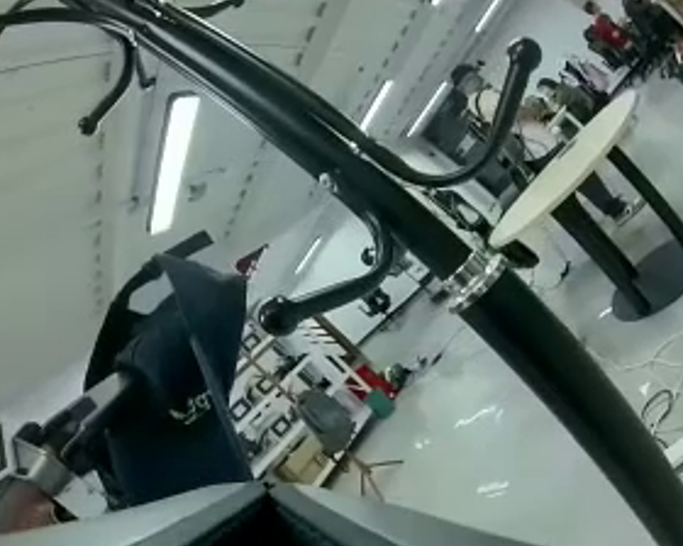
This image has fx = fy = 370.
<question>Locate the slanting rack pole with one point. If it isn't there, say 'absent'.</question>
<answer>[525, 332]</answer>
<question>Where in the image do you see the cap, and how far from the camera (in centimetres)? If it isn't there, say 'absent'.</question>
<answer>[171, 381], 30 centimeters</answer>
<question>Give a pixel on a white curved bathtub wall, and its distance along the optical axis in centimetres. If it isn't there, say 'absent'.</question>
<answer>absent</answer>
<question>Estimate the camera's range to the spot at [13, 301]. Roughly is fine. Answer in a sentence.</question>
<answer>The image puts the spot at [13, 301] at a depth of 209 centimeters.</answer>
